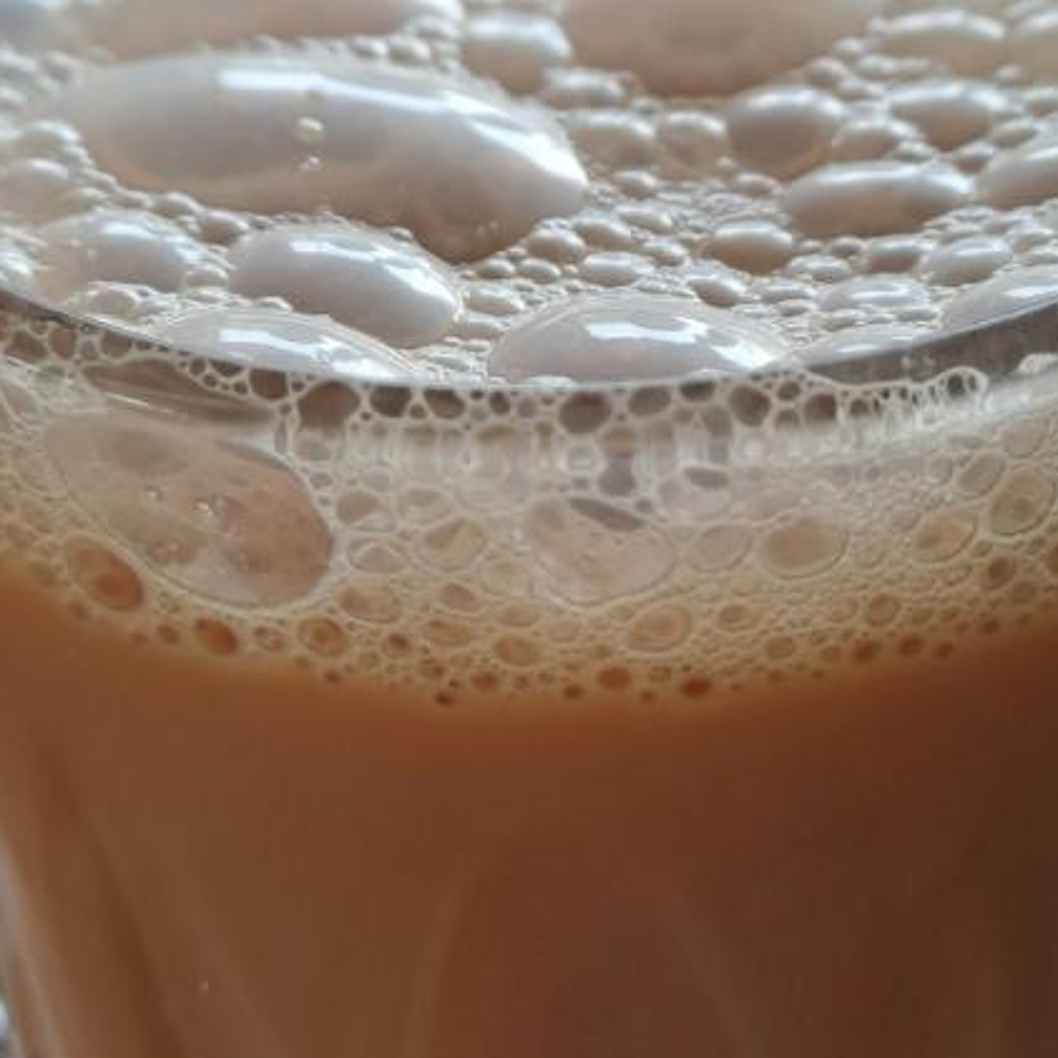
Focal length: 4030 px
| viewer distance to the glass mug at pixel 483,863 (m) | 0.196 |
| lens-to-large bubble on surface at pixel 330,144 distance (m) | 0.211 |
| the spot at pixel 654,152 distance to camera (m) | 0.214 |
